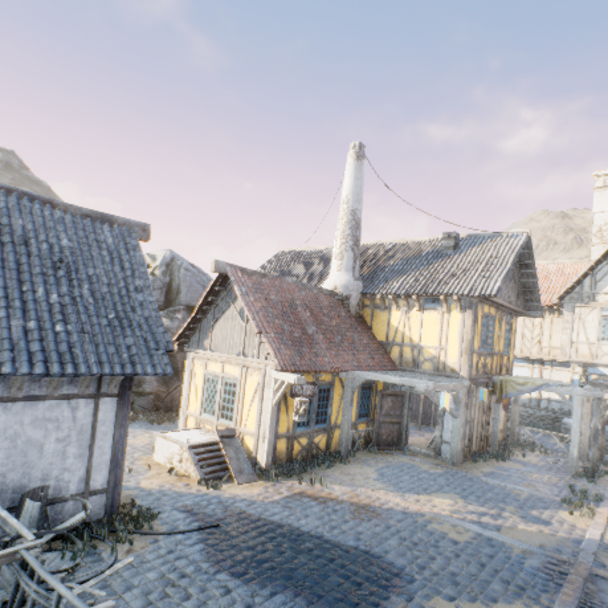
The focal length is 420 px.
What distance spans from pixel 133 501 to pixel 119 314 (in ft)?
13.1

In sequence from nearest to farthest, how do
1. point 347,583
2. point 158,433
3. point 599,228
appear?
point 347,583 < point 158,433 < point 599,228

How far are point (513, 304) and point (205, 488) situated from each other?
547 inches

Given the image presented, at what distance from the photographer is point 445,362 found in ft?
49.1

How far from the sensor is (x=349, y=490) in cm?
1082

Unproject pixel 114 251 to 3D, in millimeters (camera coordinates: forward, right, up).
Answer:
(9073, -3904, 1067)

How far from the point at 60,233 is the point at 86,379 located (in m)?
2.92

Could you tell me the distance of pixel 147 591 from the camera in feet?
19.9

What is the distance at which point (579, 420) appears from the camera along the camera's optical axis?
1432cm

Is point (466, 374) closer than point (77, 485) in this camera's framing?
No

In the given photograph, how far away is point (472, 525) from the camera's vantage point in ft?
30.3

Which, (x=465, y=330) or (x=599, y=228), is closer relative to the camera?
(x=465, y=330)

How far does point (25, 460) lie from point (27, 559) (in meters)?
2.54

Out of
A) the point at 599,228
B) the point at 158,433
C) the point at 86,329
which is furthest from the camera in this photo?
the point at 599,228

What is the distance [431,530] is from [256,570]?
162 inches

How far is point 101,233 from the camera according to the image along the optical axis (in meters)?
9.15

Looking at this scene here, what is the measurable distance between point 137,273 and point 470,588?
8.56 metres

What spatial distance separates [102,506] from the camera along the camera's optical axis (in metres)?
7.98

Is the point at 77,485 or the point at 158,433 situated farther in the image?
the point at 158,433

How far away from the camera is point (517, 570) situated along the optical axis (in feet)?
24.3

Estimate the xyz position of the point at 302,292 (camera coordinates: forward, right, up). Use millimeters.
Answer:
(15255, -12, 381)

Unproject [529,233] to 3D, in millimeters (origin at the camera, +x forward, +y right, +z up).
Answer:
(16312, 8837, 2704)

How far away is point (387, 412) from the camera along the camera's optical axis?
15492mm
